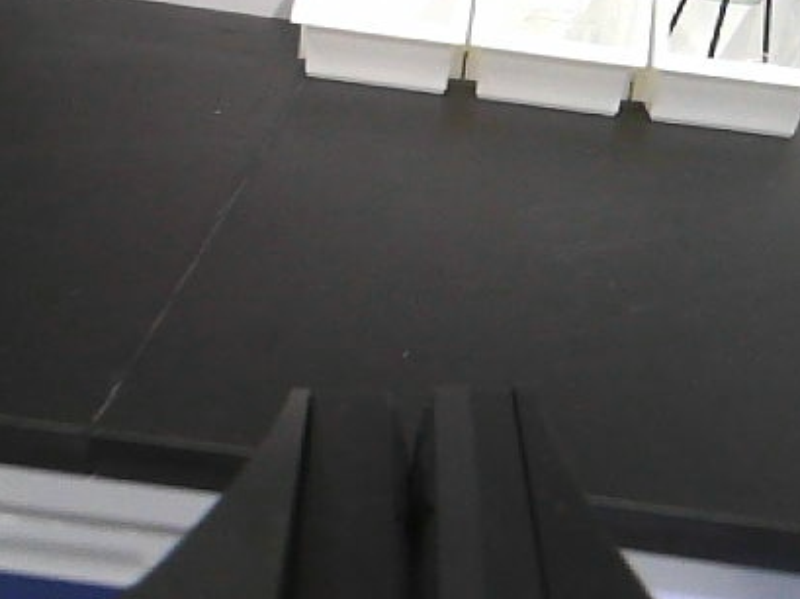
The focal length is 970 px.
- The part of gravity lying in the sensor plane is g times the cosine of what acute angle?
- about 30°
